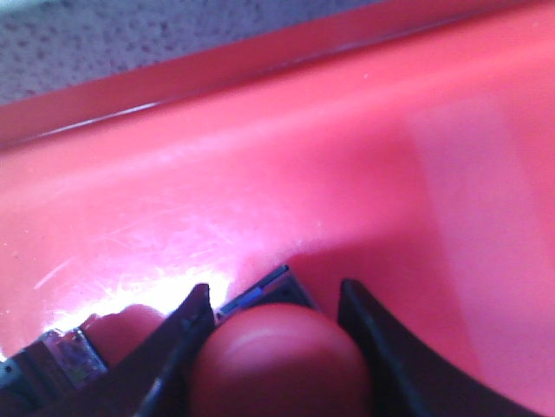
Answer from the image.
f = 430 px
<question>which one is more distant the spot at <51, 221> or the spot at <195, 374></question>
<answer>The spot at <51, 221></answer>
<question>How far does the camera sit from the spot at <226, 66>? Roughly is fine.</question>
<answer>151 millimeters</answer>
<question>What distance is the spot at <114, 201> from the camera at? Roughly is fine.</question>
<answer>172 millimeters</answer>
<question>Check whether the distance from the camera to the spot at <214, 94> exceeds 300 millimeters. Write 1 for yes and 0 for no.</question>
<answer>0</answer>
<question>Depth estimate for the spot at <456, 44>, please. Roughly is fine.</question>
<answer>174 millimeters</answer>
